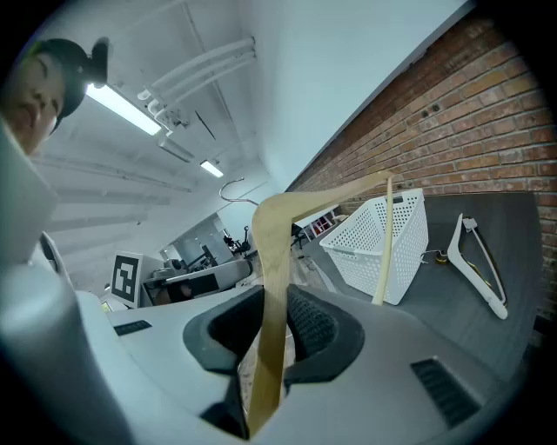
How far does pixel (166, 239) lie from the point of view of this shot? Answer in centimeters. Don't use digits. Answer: Four hundred twenty-nine centimetres
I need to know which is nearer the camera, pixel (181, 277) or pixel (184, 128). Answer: Pixel (181, 277)
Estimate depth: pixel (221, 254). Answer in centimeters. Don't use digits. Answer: Four hundred seventy-five centimetres
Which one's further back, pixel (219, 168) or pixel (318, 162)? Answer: Pixel (219, 168)
